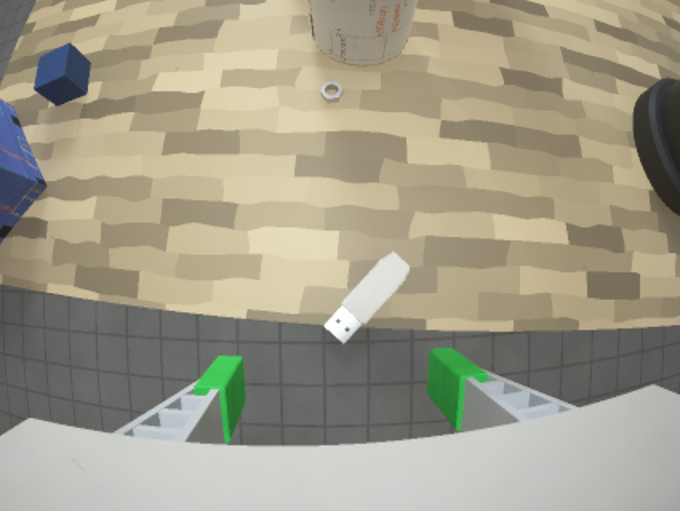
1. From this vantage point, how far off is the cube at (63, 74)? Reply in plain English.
I'd estimate 6.2 in.
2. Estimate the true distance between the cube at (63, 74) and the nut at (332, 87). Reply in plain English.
About 6.0 in apart.
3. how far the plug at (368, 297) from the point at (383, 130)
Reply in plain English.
It comes to 3.1 in.
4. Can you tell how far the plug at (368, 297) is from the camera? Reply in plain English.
Looks like 6.4 in.
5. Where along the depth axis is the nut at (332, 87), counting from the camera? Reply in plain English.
It's 7.0 in away.
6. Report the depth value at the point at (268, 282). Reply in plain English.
It's 6.7 in away.
